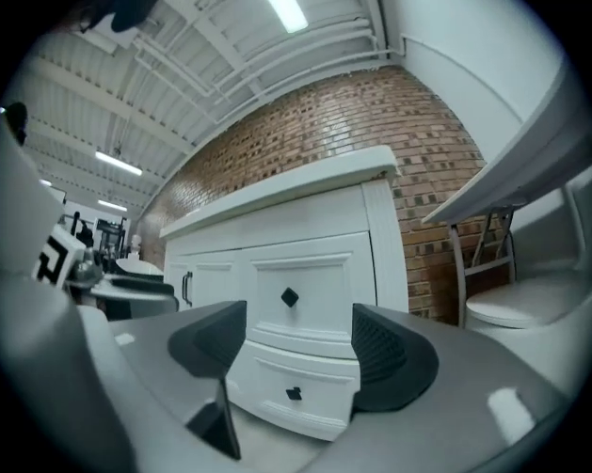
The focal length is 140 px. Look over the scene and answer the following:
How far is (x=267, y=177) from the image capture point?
38.54 inches

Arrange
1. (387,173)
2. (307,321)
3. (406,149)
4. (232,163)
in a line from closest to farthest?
(387,173), (307,321), (406,149), (232,163)

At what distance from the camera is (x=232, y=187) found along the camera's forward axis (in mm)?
1157

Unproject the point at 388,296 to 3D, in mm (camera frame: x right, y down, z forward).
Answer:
(144, 95, 191)

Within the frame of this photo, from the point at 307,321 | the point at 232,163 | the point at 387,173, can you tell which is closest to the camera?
the point at 387,173

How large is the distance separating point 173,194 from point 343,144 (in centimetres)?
283.6

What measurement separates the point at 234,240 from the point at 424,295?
2.541 ft

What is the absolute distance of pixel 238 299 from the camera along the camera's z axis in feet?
1.055

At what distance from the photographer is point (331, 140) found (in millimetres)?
788

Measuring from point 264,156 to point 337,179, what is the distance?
101.9cm

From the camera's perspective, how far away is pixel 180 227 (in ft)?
1.542

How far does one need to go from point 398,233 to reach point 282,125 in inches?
50.57

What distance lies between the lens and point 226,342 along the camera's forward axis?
6.5cm

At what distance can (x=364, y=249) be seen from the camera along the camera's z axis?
22.0 cm

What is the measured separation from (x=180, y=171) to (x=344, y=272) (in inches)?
128.73

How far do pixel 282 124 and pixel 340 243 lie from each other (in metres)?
1.266

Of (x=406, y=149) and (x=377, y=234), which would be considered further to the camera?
(x=406, y=149)

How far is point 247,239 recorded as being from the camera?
0.342 meters

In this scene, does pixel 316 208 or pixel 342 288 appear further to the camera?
pixel 316 208

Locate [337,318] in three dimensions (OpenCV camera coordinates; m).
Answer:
(0.071, 0.142, 0.221)

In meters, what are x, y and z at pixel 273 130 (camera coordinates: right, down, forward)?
(-0.199, -0.934, 1.068)

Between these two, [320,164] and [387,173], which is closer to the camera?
[387,173]

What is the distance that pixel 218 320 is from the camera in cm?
6.2
